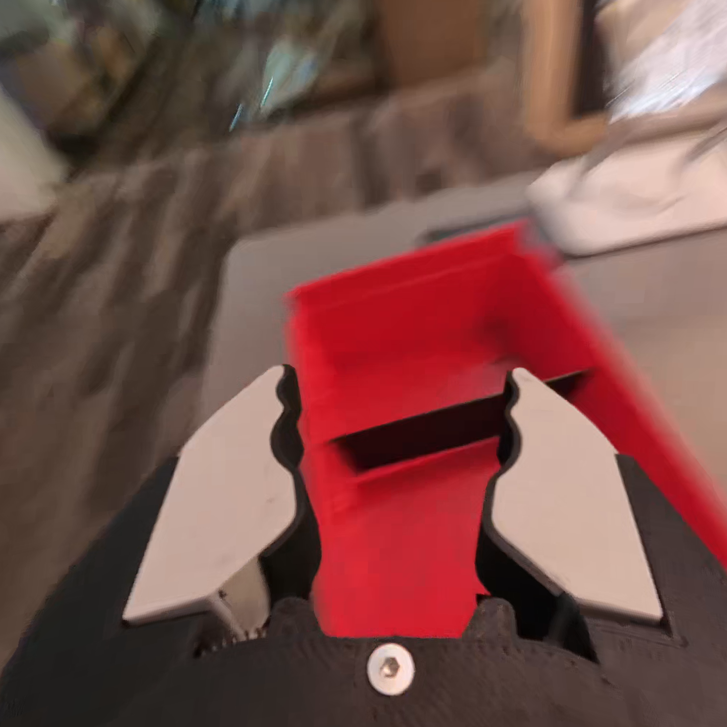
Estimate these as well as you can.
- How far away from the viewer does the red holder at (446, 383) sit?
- ~15.0 in
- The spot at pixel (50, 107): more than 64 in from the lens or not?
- yep
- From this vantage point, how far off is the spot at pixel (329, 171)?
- ~85.5 in
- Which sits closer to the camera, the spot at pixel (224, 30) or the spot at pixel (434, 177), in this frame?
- the spot at pixel (434, 177)
